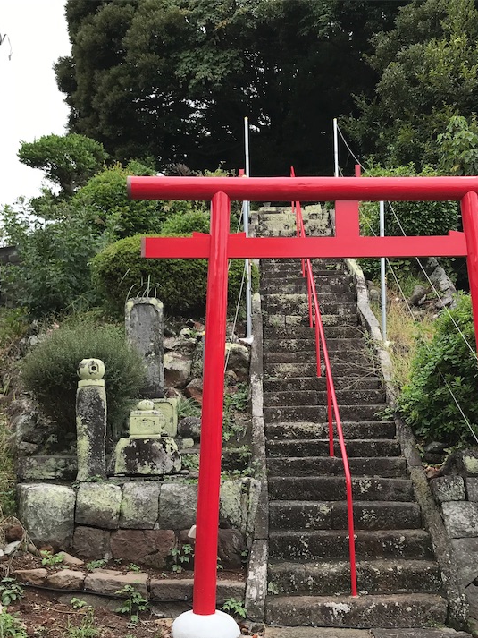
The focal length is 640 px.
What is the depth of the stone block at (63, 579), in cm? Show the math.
Opposite edges: (47, 577), (84, 581)
Real size ≈ 31.0 cm
Size in pixels = √((84 - 47)² + (581 - 577)²) = 37 px
Depth = focal length · real size / size in pixels = 640 · 31.0 / 37 = 536.2 cm
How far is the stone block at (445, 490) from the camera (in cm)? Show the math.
Opposite edges: (431, 487), (464, 487)
Real size ≈ 31.2 cm
Size in pixels = 464 - 431 = 33 px
Depth = focal length · real size / size in pixels = 640 · 31.2 / 33 = 605.1 cm
